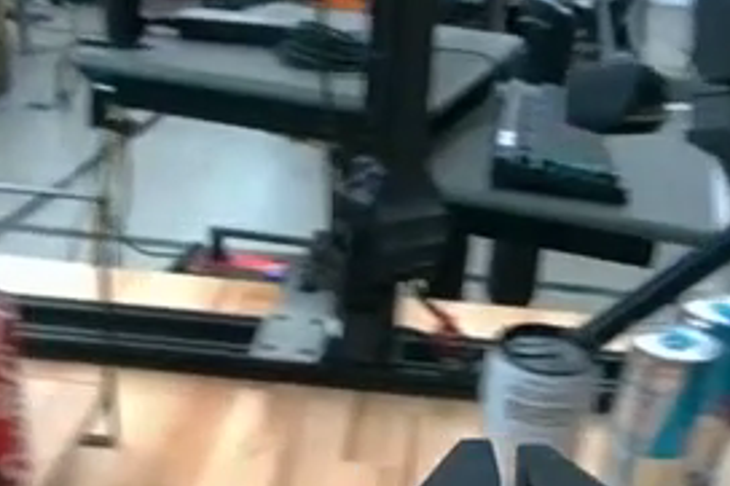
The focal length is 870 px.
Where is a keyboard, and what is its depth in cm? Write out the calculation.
Location: (546, 154)
Edges: (494, 133), (605, 149)
Size in the image = sqrt((605 - 494)^2 + (149 - 133)^2) = 112 px
Physical size: about 13.6 cm
Depth = focal length * physical size / size in the image = 870 * 13.6 / 112 = 105.6 cm
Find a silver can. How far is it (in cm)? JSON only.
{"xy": [540, 369], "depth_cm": 44.0}
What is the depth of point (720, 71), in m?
0.323
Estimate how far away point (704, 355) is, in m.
0.515
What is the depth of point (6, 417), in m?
0.448
